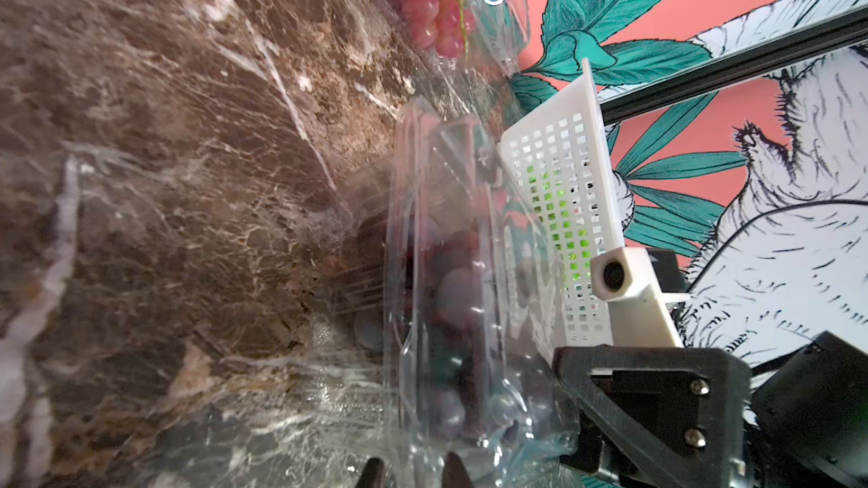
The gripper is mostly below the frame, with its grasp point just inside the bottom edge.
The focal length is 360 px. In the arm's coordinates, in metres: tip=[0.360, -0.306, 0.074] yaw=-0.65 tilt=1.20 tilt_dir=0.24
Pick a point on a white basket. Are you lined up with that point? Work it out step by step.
White basket: at (554, 152)
Spot straight below the gripper: (271, 458)
Error right in the image ≈ 0.249 m
Error up in the image ≈ 0.246 m
Image right, in the arm's axes = (cos(yaw), sin(yaw)) = (cos(-0.65), sin(-0.65)) = (0.796, -0.605)
Image up, in the arm's axes = (-sin(yaw), cos(yaw)) = (0.605, 0.796)
Move = error right × image right + error up × image up = 0.249 × (0.796, -0.605) + 0.246 × (0.605, 0.796) = (0.347, 0.045) m
Target = tip + move = (0.360, -0.306) + (0.347, 0.045) = (0.707, -0.261) m
Distance to move = √(0.347² + 0.045²) = 0.350 m
Lined up (within 0.02 m)? 0.350 ≥ 0.02, so no
